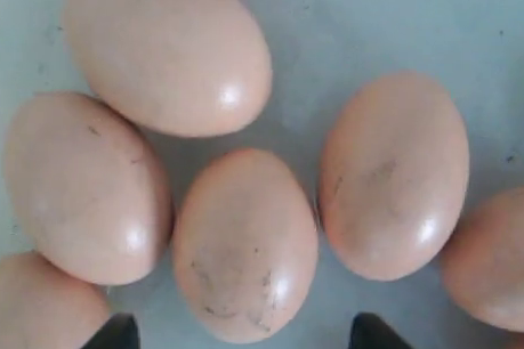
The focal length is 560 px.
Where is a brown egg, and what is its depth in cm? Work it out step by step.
Pixel: (246, 238)
Edge pixels: (245, 149), (245, 342)
Size in pixels = 342 - 149 = 193 px
Physical size ≈ 5.4 cm
Depth = focal length · physical size / size in pixels = 560 · 5.4 / 193 = 15.7 cm
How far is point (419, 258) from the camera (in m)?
0.150
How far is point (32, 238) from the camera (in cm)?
15.4
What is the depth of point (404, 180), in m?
0.144
